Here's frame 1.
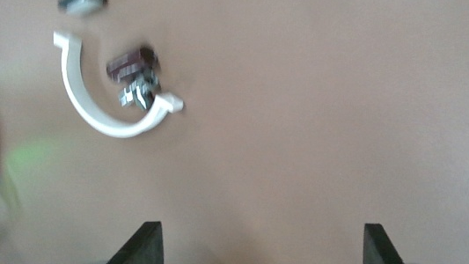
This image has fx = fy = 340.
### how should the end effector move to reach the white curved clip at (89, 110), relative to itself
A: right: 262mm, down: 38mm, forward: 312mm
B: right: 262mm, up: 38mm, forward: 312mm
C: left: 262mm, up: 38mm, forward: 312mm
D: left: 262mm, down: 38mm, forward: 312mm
C

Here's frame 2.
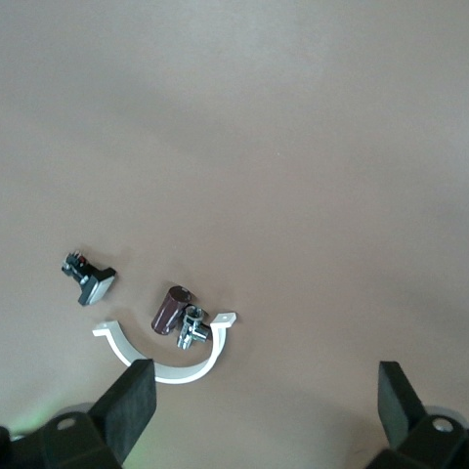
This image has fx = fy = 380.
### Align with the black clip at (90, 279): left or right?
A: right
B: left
B

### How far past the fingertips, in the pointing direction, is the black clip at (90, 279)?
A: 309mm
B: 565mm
A

